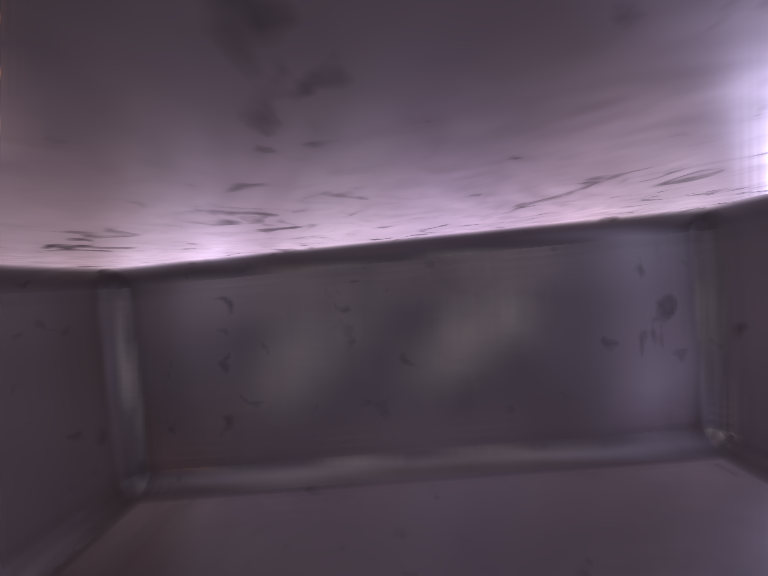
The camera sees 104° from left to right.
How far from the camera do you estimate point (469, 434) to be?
30.3 cm

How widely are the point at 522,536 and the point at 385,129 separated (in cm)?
27.7

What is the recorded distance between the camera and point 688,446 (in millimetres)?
289

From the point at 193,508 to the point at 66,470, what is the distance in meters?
0.107

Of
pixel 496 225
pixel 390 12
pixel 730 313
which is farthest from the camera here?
pixel 730 313

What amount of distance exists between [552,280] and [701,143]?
0.203 metres

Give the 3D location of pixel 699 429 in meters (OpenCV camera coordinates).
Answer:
(0.307, 0.138, 0.295)

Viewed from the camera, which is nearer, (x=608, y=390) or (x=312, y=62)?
(x=312, y=62)

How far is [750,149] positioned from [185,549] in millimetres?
406

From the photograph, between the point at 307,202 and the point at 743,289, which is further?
the point at 743,289

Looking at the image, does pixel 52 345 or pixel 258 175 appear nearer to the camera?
pixel 258 175

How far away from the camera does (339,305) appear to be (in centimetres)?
30.4

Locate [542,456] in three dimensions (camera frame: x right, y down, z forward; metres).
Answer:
(0.153, 0.163, 0.294)

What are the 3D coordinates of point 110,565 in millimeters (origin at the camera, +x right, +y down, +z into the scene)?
(-204, 207, 226)

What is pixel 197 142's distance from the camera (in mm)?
71

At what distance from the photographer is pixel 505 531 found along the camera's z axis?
222 millimetres

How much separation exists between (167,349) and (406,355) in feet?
0.800

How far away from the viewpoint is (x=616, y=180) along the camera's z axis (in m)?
0.144

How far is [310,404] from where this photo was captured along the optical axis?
307mm

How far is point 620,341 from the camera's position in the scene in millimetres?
296

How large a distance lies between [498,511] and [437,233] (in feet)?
0.759

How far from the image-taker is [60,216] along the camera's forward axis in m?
0.116

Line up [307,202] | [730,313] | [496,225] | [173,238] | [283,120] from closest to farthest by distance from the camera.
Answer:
1. [283,120]
2. [307,202]
3. [173,238]
4. [496,225]
5. [730,313]
